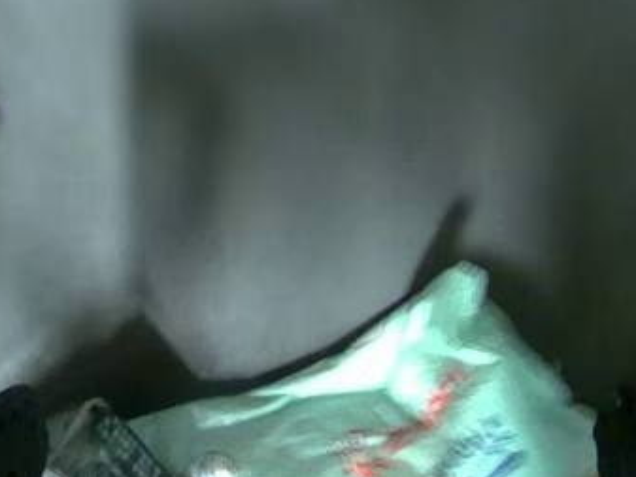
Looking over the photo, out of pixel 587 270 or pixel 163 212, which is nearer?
pixel 163 212

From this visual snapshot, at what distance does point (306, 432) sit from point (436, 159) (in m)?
0.084

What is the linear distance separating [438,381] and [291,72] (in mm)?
93

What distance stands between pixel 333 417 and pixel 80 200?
0.090 metres

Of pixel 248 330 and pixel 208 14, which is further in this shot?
pixel 248 330

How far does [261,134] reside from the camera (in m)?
0.162

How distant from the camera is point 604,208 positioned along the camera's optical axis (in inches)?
7.17

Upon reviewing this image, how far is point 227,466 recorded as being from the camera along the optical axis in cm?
16.8

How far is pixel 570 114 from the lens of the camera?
6.86 inches

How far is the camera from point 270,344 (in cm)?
17.6

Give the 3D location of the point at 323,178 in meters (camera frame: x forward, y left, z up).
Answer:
(0.167, -0.002, 0.017)

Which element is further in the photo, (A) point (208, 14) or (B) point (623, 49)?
(B) point (623, 49)

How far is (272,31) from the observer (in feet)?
0.509

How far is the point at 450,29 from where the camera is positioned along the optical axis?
163mm

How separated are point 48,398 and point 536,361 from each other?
0.468ft

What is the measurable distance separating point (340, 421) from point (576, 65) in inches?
4.74

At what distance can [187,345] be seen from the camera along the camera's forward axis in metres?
0.172

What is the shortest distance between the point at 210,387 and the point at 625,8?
0.160m

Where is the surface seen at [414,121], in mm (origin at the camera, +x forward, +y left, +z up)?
(168, -26, 32)

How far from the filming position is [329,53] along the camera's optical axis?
0.159 m

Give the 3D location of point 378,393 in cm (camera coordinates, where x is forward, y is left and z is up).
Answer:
(17.5, -1.7, -4.3)
